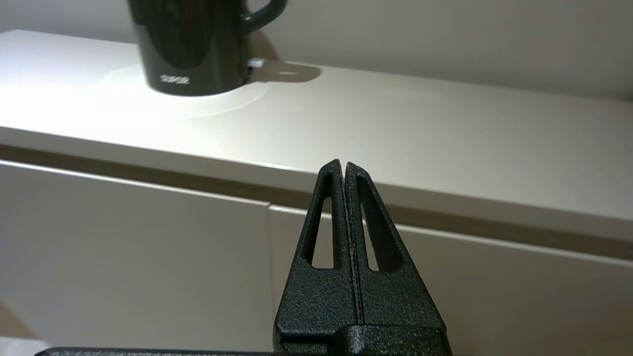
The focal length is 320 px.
Q: What depth would a depth sensor at the camera report for the spot at (507, 261)? Answer in a sentence.
A: The spot at (507, 261) appears at a camera distance of 32cm.
Q: Estimate how far from the lens the spot at (125, 219) is. Answer in a sentence.
A: Relative to the camera, the spot at (125, 219) sits at a depth of 37cm.
Q: How far does the spot at (68, 48) lie from the point of view of this shot? Answer in a sentence.
A: The spot at (68, 48) has a depth from the camera of 52cm.
